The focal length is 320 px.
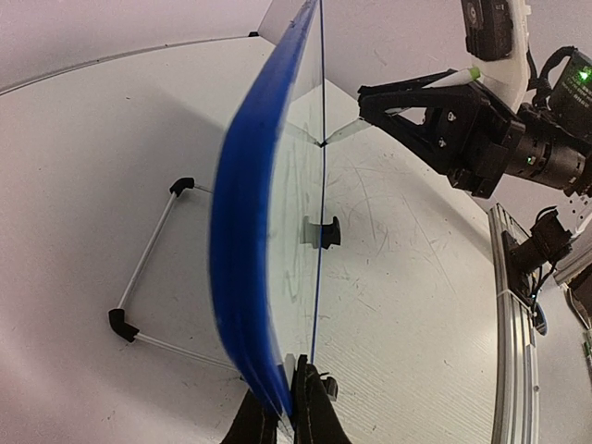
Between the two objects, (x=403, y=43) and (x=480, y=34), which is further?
(x=403, y=43)

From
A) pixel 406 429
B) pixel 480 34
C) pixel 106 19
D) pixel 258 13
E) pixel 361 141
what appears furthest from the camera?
pixel 258 13

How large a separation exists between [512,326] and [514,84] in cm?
40.6

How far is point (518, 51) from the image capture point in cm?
14.7

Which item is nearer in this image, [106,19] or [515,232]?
[106,19]

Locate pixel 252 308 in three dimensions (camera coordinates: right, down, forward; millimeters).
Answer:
(-6, 15, 49)

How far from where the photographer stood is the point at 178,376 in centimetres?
18.8

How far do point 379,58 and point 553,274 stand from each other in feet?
2.389

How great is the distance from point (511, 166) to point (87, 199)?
34.7 cm

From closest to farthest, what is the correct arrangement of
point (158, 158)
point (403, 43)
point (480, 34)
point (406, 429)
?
1. point (480, 34)
2. point (406, 429)
3. point (158, 158)
4. point (403, 43)

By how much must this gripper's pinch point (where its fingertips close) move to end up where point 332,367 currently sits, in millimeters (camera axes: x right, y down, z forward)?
(37, 76, 150)

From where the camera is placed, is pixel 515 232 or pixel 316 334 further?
pixel 515 232

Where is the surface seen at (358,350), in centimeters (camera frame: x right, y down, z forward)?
(6.4, 12.2, 26.6)

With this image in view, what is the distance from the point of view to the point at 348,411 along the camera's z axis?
222 millimetres

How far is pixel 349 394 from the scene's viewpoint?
0.763 feet

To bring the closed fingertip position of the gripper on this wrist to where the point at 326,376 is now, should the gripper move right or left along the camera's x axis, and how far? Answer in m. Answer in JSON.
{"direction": "right", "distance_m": 0.032}

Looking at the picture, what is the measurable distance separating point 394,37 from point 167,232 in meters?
0.631

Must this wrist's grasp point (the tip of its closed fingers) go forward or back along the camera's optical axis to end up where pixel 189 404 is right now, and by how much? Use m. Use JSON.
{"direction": "forward", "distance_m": 0.084}

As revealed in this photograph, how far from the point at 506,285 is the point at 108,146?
0.628 metres

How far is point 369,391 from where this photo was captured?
242 millimetres

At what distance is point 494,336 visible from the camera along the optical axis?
0.374 m

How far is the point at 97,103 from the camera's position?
30.8 centimetres

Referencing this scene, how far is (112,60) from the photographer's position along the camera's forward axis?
375 millimetres

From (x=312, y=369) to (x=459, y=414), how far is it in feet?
0.995

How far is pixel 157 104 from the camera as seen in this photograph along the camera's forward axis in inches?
14.01

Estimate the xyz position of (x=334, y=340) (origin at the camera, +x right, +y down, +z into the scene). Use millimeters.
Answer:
(41, 110, 262)

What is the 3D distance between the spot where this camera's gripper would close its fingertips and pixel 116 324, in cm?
15.1
